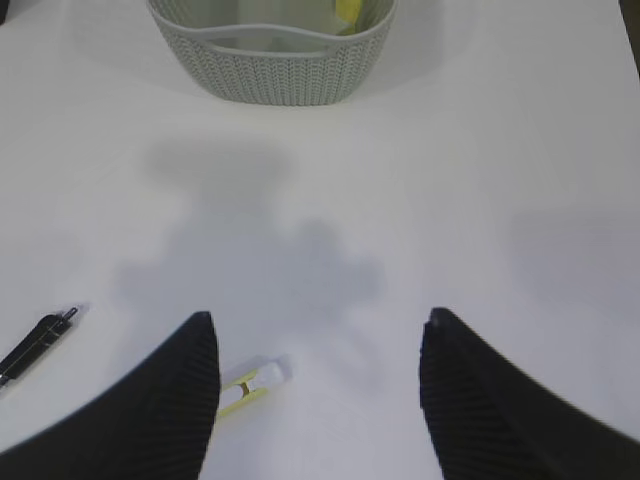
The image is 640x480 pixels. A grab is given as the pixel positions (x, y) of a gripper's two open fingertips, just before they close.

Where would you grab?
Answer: [[237, 358], [264, 415]]

